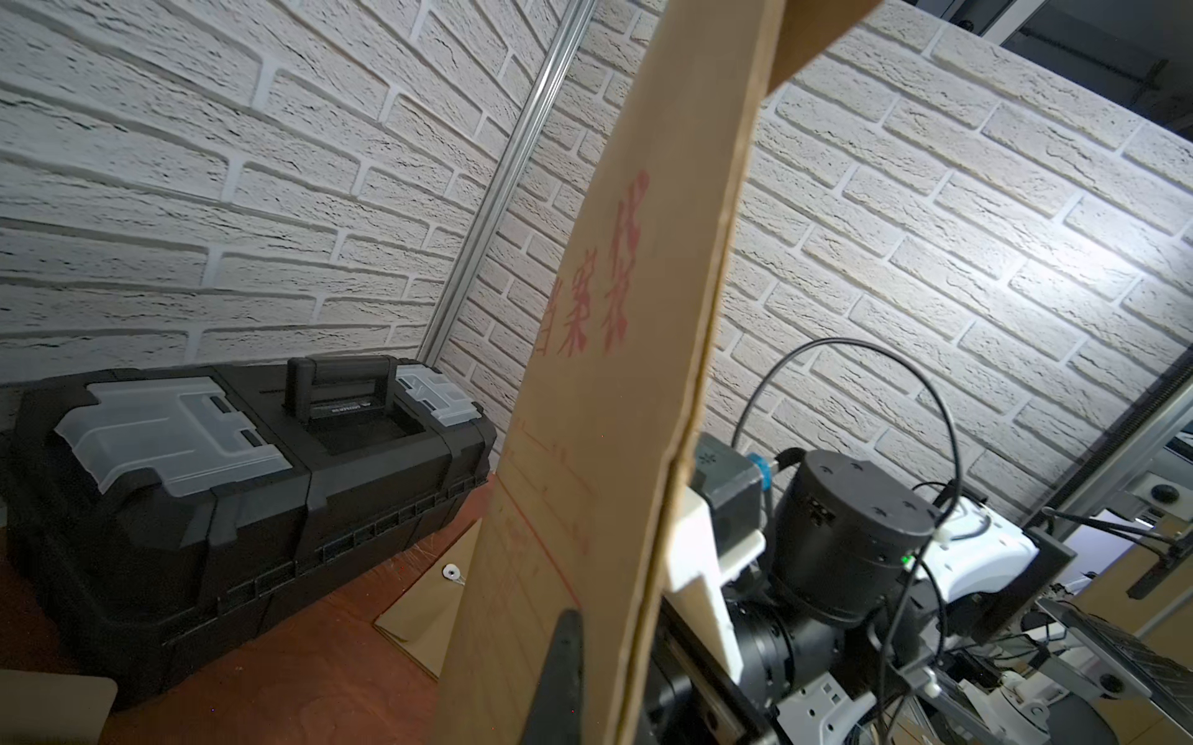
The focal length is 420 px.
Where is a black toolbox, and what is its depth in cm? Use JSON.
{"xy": [205, 492], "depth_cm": 29.8}
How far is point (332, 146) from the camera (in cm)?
49.3
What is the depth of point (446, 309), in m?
0.844
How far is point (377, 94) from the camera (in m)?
0.507
